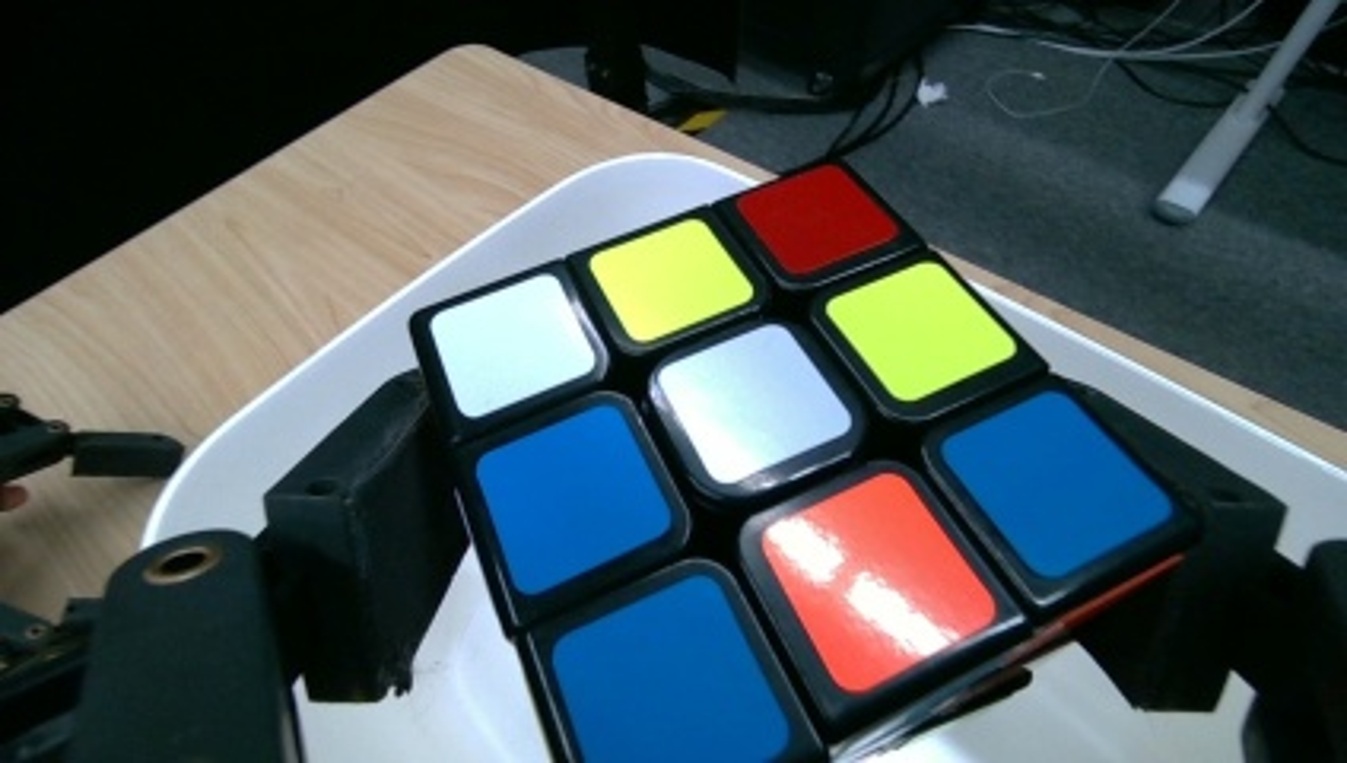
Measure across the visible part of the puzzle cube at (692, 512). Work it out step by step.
Actual span: about 6.5 cm
Edges: (490, 591), (1053, 373)
Apparent span = sqrt((1053 - 490)^2 + (591 - 373)^2) = 604 px
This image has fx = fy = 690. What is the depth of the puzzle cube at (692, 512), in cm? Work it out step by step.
Distance = focal length * actual span / apparent span = 690 * 6.5 / 604 = 7.4 cm
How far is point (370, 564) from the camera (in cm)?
6.9
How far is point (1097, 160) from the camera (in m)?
1.349
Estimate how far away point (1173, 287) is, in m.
1.160
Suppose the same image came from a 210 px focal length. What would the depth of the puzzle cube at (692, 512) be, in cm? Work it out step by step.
Distance = focal length * actual span / apparent span = 210 * 6.5 / 604 = 2.3 cm
